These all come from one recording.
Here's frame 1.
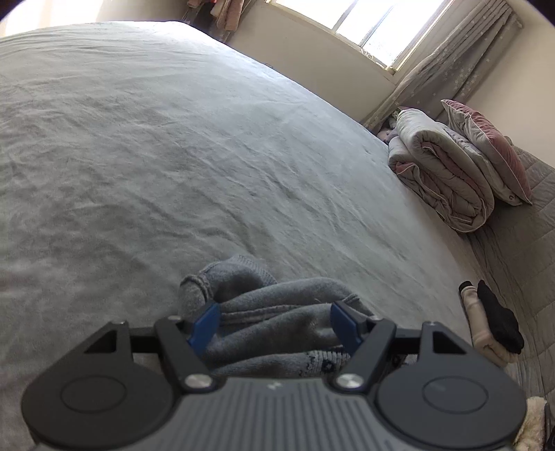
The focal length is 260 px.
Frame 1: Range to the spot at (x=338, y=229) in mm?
approx. 367 millimetres
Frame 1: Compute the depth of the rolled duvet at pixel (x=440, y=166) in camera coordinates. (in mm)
approx. 785 millimetres
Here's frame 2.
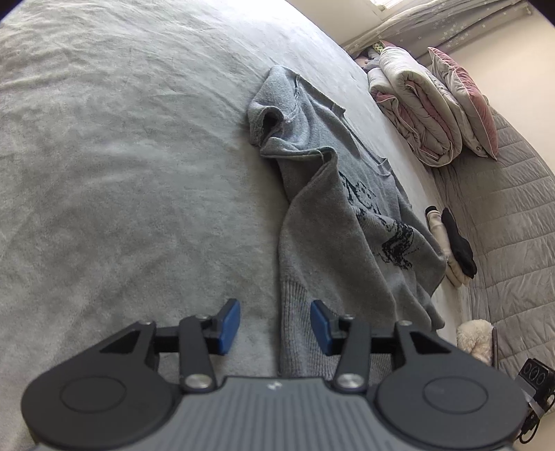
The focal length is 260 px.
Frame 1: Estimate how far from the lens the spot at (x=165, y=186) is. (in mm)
approx. 246 millimetres
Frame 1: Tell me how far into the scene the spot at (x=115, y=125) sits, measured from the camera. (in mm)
approx. 262 millimetres
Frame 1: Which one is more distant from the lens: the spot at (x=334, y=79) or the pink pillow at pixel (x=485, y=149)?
the spot at (x=334, y=79)
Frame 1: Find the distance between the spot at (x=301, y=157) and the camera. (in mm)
approx. 471 millimetres
